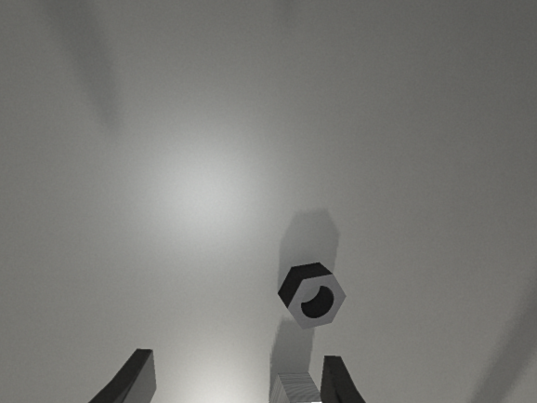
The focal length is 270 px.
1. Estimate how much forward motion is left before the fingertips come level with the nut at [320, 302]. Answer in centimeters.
About 7.7 cm along the axis.
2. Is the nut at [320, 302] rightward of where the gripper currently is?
yes
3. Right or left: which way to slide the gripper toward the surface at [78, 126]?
Looks like left.
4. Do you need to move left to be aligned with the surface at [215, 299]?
yes
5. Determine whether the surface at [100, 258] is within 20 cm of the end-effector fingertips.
yes
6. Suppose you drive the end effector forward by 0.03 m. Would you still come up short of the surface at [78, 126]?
yes
